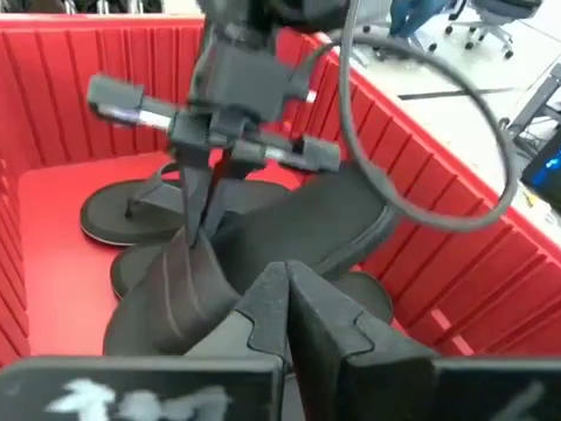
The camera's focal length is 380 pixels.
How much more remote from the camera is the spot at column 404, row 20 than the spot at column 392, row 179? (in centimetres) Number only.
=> 251.7
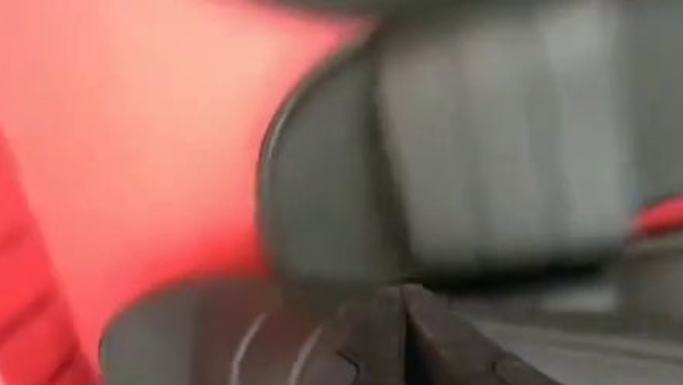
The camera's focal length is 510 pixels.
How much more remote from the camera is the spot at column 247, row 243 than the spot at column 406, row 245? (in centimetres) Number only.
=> 4.0
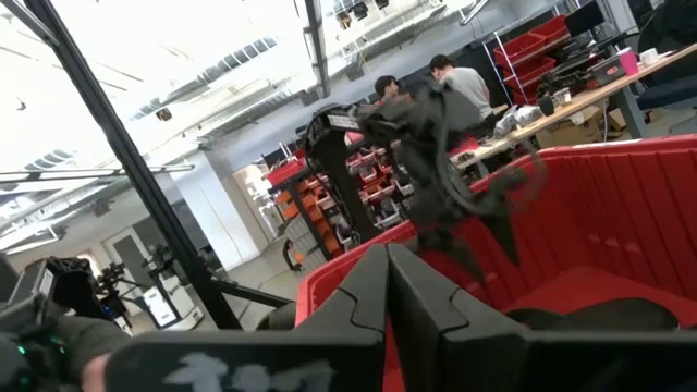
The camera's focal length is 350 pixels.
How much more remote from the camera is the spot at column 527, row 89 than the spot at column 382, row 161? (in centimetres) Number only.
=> 167.4
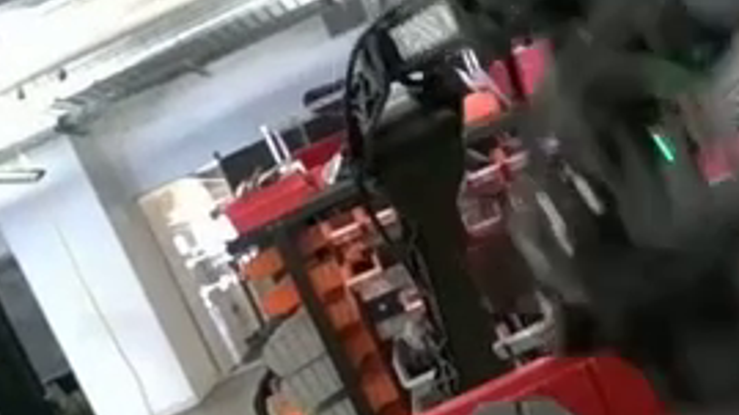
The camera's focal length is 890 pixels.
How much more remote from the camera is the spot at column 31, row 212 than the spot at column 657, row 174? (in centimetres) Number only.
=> 460.3
